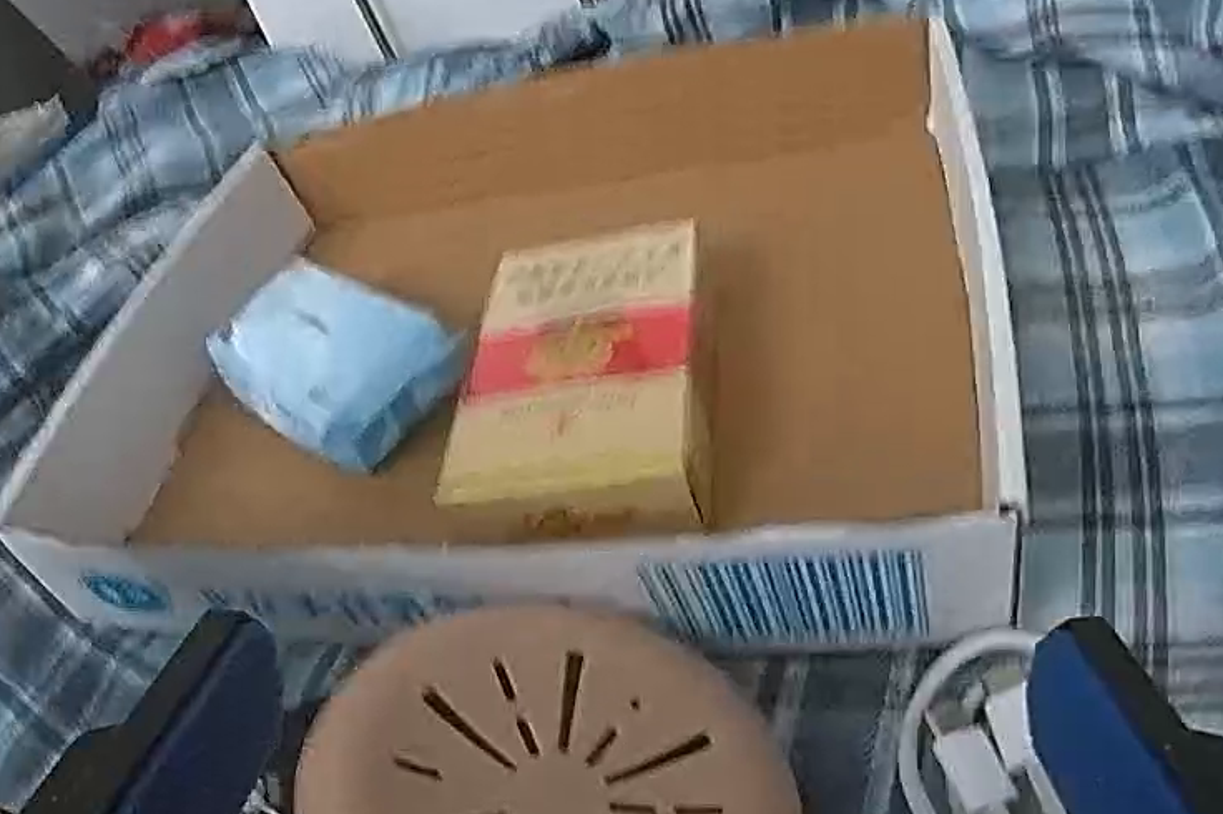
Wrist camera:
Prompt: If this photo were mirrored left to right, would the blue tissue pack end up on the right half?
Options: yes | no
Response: yes

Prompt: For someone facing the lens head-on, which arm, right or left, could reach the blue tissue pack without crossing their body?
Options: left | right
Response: right

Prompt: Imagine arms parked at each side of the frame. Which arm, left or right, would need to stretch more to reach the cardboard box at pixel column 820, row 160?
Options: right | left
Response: left

